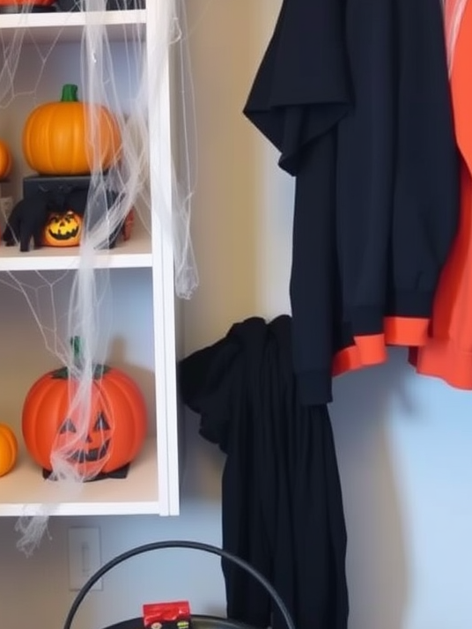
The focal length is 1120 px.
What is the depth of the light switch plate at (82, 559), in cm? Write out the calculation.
Edges: (77, 527), (78, 591)
Actual span ≈ 12.2 cm
Span in pixels = √((78 - 77)² + (591 - 527)²) = 64 px
Depth = focal length · actual span / span in pixels = 1120 · 12.2 / 64 = 213.5 cm
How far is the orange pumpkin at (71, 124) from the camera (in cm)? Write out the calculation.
Edges: (21, 136), (121, 136)
Actual span ≈ 15.8 cm
Span in pixels = 121 - 21 = 100 px
Depth = focal length · actual span / span in pixels = 1120 · 15.8 / 100 = 177.0 cm
